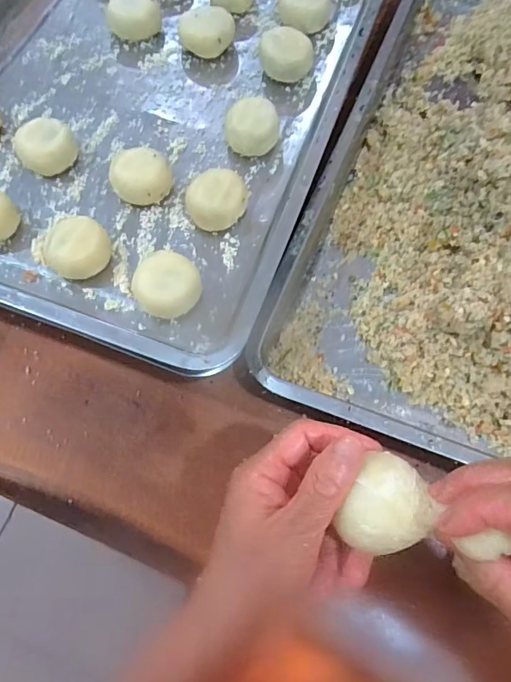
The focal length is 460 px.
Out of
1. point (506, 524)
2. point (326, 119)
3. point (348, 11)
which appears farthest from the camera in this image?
point (348, 11)

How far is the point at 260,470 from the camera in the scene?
0.748ft

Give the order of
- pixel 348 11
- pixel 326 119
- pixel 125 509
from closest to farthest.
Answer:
pixel 125 509
pixel 326 119
pixel 348 11

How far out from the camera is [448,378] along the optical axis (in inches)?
14.62

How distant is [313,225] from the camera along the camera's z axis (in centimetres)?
39.3

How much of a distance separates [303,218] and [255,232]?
0.142 feet

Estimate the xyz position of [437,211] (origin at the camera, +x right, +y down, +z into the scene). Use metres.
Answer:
(0.167, -0.119, 0.419)

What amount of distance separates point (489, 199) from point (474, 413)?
6.97 inches

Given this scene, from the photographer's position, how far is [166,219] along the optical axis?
40.9 centimetres

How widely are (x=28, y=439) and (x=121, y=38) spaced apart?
42.3 centimetres

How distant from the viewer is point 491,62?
0.499m

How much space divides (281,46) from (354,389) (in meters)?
0.342

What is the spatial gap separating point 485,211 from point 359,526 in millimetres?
301

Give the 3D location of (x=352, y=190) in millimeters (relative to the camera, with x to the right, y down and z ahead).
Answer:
(94, -145, 442)

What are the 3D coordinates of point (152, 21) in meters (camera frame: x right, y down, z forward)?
(-0.109, -0.339, 0.484)

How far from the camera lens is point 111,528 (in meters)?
0.352

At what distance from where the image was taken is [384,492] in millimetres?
202

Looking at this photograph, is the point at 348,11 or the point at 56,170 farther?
the point at 348,11

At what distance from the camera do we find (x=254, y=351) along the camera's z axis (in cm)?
35.3

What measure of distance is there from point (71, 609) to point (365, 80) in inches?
42.57

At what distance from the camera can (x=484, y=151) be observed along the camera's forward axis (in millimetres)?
379

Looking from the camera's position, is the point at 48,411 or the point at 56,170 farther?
the point at 56,170
